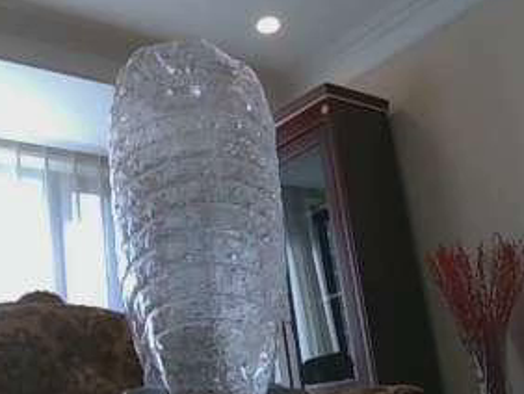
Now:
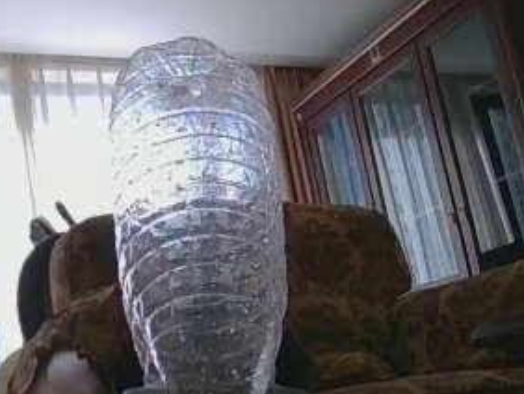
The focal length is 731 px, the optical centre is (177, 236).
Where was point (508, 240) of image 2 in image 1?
[333, 350]
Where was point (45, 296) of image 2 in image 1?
out of view
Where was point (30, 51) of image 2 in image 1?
out of view
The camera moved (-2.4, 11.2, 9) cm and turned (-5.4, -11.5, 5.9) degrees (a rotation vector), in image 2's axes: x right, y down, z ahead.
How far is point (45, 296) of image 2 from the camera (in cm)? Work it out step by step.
Match in image 1: out of view, so can't triangulate
Depth by eye ≈ 175.3 cm
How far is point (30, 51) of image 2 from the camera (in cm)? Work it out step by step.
Match in image 1: out of view, so can't triangulate
Depth by eye ≈ 369.2 cm
